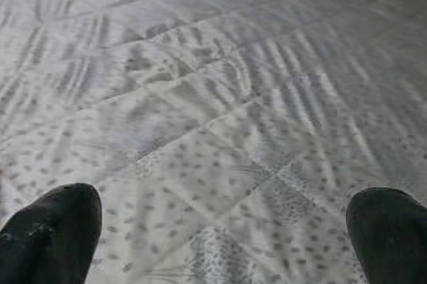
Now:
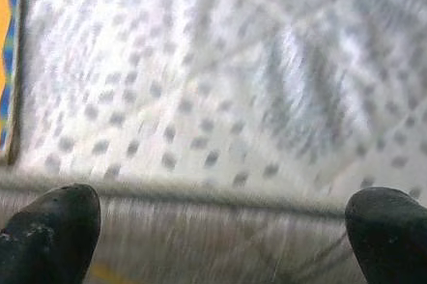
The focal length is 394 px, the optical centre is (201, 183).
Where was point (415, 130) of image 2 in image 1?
out of view
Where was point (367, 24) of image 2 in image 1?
[274, 216]
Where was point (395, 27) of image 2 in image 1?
[296, 216]
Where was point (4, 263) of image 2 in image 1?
on the gripper
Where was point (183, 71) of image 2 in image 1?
[123, 280]
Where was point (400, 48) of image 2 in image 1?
[300, 236]
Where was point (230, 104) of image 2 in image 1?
out of view
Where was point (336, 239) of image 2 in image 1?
out of view
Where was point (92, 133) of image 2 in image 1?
out of view
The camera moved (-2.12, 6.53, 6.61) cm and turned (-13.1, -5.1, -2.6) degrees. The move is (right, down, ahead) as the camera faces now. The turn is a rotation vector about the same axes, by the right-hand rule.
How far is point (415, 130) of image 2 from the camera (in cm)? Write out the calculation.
Same point in image 1: out of view, so can't triangulate
Estimated depth ≈ 22.9 cm
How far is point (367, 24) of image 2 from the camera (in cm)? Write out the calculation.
Same point in image 1: (274, 216)
Lens distortion: small
Corrected for the turn = (274, 216) rotated by (13.1, 5.1, 2.6) degrees = (312, 129)
Parallax in y = 129 - 24 = 105 px
Pixels from centre = 129 - 183 = -54 px
Depth = (focal length × move down - pixels from centre × move ahead) / parallax = (394 × 6.53 - (-54) × 6.61) / 105 = (2572.82 - (-356.94)) / 105 = 2929.76 / 105 = 27.9 cm
